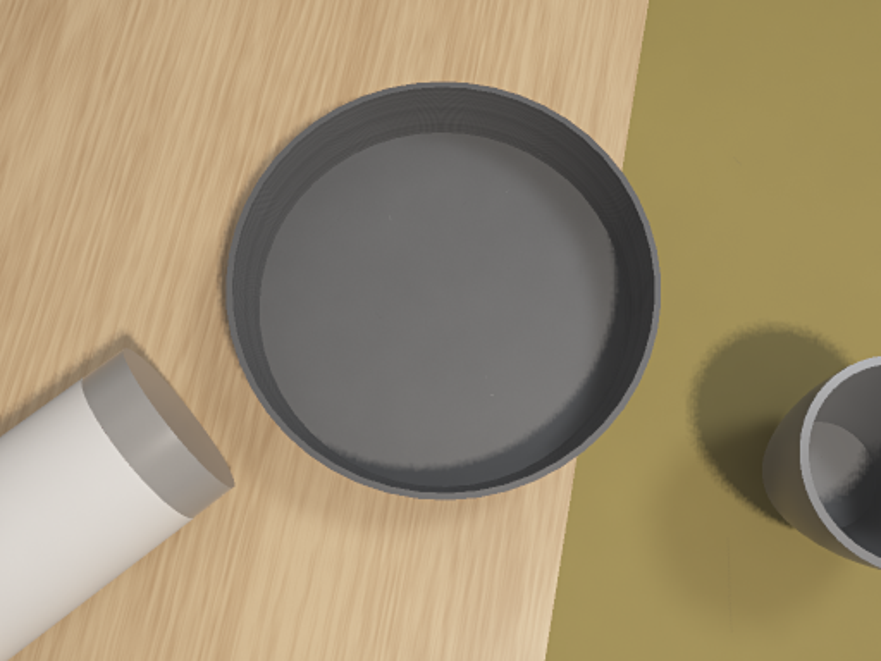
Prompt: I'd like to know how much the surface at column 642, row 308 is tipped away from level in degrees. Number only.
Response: 83

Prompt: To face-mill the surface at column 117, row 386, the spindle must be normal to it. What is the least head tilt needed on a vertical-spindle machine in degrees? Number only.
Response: 26

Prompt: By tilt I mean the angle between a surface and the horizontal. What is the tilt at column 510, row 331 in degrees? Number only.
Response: 0

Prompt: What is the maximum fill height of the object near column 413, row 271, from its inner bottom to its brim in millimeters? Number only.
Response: 28

